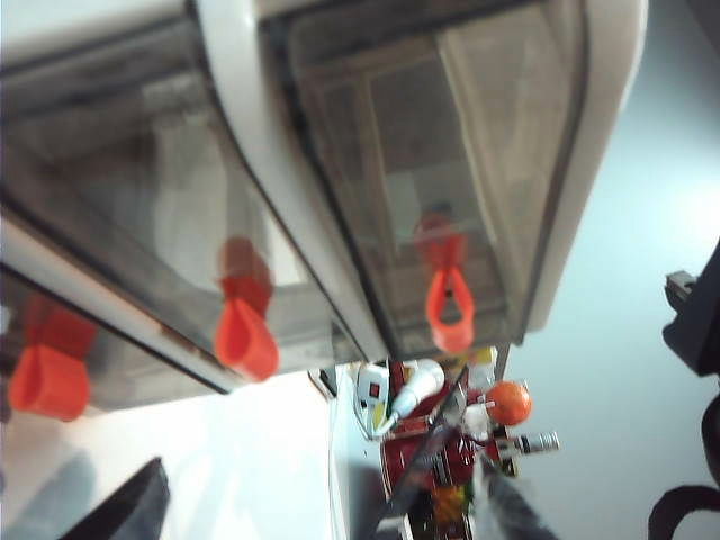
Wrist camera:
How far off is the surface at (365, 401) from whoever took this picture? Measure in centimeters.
That's 66.6 cm.
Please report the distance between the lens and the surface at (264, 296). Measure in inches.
It's roughly 4.8 in from the lens.
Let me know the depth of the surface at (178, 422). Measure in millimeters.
Looks like 245 mm.
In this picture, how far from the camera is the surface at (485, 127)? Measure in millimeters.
Roughly 81 mm from the viewpoint.
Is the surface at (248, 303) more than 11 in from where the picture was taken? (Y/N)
N
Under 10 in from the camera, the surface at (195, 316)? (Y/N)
Y
